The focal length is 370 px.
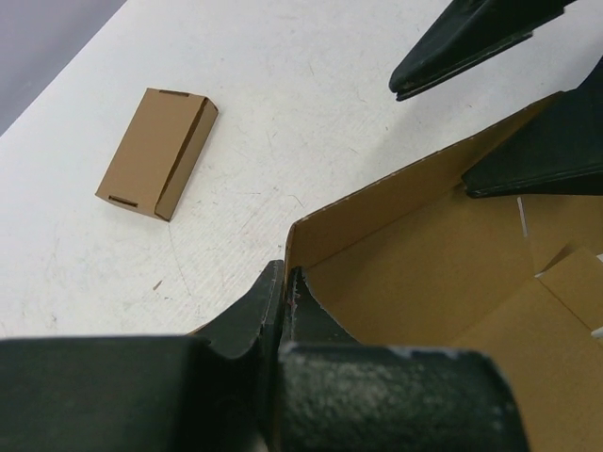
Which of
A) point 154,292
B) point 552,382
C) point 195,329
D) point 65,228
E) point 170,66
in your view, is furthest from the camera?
point 170,66

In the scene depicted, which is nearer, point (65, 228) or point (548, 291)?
point (548, 291)

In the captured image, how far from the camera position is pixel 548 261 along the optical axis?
0.249 m

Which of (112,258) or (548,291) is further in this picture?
(112,258)

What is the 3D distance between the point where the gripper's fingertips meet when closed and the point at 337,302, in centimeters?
4.9

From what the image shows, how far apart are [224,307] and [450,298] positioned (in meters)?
0.192

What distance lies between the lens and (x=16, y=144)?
0.482m

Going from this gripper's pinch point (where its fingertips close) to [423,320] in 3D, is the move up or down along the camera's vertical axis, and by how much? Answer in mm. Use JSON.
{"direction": "down", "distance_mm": 35}

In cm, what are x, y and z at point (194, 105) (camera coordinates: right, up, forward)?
(-10.6, 12.6, 37.4)

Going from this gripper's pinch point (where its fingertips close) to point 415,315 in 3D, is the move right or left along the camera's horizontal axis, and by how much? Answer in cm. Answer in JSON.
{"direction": "right", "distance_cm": 7.1}

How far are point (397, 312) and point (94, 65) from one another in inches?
19.92

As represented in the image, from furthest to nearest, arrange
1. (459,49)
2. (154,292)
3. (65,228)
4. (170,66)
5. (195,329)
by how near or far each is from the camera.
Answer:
1. (170,66)
2. (65,228)
3. (154,292)
4. (195,329)
5. (459,49)

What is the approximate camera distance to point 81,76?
1.597ft

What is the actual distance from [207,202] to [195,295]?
91mm

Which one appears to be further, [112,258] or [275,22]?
[275,22]

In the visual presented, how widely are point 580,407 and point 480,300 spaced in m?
0.085

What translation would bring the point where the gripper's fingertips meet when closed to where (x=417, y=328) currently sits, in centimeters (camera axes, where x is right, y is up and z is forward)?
(7.3, -3.9, 6.2)

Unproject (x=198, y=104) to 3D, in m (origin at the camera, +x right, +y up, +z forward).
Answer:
(-0.102, 0.128, 0.373)

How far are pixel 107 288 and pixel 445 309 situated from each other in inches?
12.48

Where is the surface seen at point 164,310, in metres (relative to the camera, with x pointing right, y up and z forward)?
(-0.126, -0.074, 0.343)

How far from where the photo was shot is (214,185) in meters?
0.371

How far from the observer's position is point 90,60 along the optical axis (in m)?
0.491

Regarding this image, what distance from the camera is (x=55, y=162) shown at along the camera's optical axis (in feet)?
1.475

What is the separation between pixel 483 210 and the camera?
0.716 ft

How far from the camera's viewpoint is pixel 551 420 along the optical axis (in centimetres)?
22.2

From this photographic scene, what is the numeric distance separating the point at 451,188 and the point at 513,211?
5.5 centimetres

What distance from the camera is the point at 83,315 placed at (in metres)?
0.367
